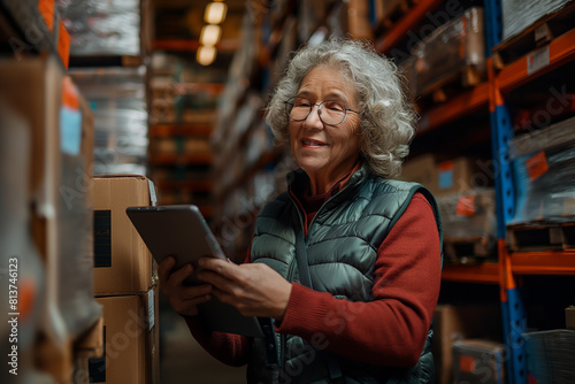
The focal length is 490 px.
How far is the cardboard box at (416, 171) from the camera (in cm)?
304.5
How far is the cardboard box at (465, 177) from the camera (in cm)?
269.7
